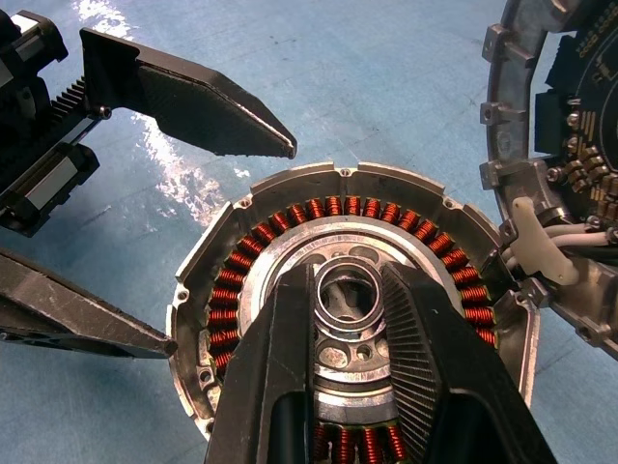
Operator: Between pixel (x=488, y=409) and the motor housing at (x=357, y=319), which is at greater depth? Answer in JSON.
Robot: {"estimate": "motor housing at (x=357, y=319)"}
